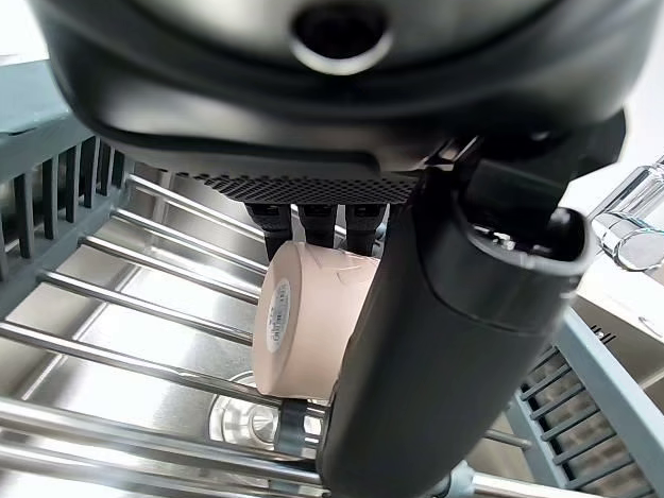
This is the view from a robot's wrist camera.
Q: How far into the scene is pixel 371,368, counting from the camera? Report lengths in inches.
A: Maybe 3.1 inches.
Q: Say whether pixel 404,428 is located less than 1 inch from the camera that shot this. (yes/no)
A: No
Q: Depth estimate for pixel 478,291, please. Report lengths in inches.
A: About 2.3 inches from the camera.
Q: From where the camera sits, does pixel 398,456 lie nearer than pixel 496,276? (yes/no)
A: No
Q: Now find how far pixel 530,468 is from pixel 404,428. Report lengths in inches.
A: roughly 8.3 inches
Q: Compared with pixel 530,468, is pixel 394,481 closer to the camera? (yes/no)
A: Yes
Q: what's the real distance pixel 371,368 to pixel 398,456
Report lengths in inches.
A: The distance is about 1.0 inches.
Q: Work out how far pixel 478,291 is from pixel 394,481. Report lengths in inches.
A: roughly 2.6 inches
